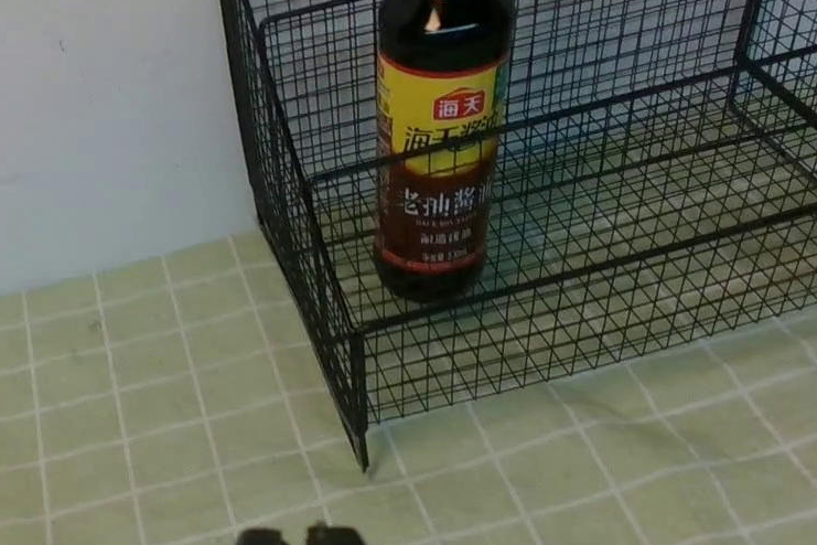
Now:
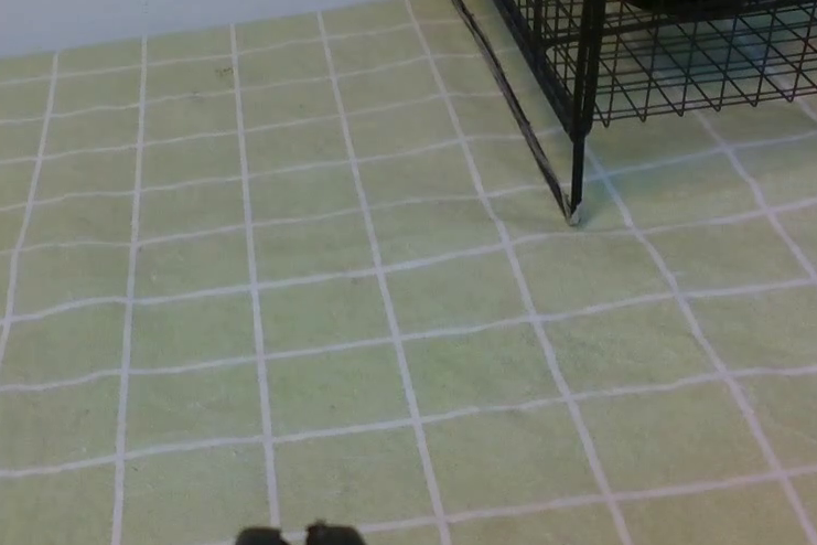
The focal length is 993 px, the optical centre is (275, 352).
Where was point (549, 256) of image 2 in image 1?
[351, 508]
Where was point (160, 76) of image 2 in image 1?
[42, 334]
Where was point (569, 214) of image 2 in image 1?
[364, 467]
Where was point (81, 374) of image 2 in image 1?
out of view
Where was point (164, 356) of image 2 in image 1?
out of view
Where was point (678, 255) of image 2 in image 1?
[436, 501]
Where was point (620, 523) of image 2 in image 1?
out of view
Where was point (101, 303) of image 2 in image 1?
out of view
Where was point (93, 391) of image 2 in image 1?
out of view
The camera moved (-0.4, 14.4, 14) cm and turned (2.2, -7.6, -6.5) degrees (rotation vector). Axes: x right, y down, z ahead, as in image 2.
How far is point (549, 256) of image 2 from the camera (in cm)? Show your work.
In image 1: (351, 508)
Lens distortion: small
Corrected for the turn = (351, 508) rotated by (-2.2, 7.6, 6.5) degrees = (465, 566)
Disparity in y = 566 - 256 = 310 px
Pixels from centre = 566 - 352 = 214 px
Depth = (focal length · move down - pixels from centre · move ahead) / disparity = (993 · 14.4 - 214 · 14) / 310 = (14299.2 - 2996) / 310 = 11303.2 / 310 = 36.5 cm
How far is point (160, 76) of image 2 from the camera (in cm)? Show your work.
In image 1: (42, 334)
Lens distortion: small
Corrected for the turn = (42, 334) rotated by (-2.2, 7.6, 6.5) degrees = (179, 354)
Disparity in y = 354 - 76 = 278 px
Pixels from centre = 354 - 352 = 2 px
Depth = (focal length · move down - pixels from centre · move ahead) / disparity = (993 · 14.4 - 2 · 14) / 278 = (14299.2 - 28) / 278 = 14271.2 / 278 = 51.3 cm
